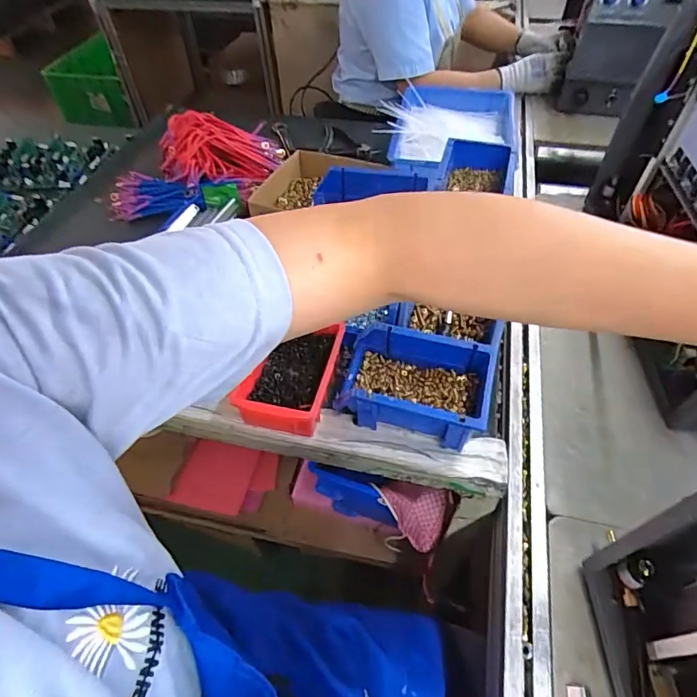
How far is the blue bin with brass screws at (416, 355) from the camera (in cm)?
51.8
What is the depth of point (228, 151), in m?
0.798
